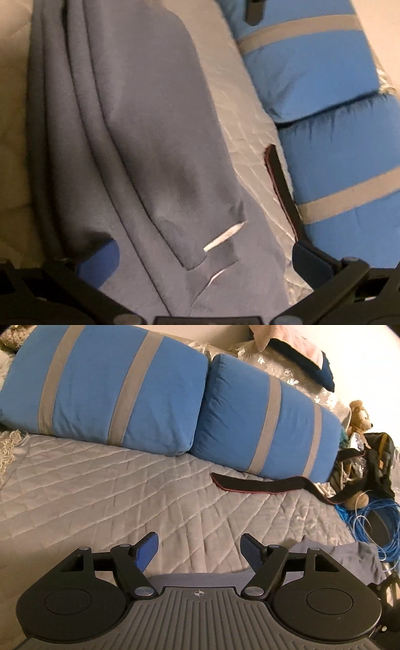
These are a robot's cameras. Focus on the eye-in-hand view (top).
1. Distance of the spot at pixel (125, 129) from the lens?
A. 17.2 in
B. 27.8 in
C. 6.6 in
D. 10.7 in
C. 6.6 in
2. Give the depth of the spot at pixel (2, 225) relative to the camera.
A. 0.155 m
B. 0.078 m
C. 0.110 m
C. 0.110 m
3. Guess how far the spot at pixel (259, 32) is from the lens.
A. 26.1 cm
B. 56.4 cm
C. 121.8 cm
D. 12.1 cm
B. 56.4 cm
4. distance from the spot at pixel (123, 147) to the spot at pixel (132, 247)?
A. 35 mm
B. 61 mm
B. 61 mm
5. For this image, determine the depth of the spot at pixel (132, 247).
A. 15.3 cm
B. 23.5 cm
A. 15.3 cm
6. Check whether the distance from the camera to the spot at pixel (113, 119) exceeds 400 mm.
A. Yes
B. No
B. No
